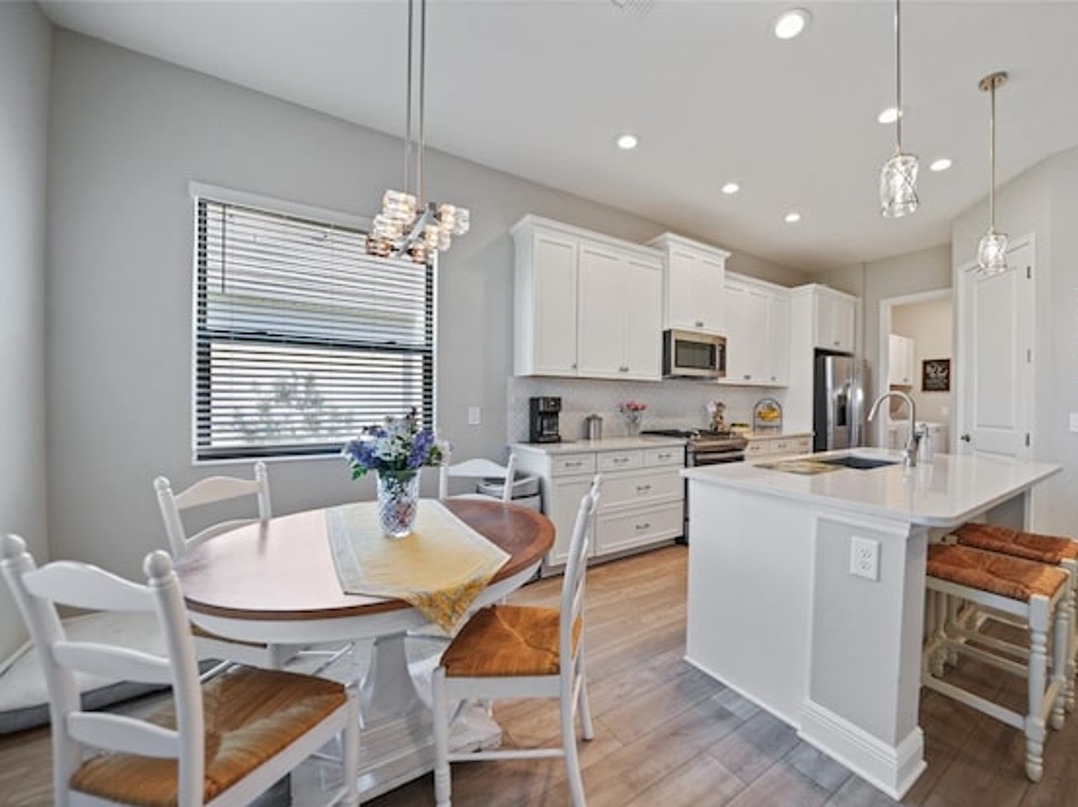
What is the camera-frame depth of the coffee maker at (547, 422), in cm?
359.8
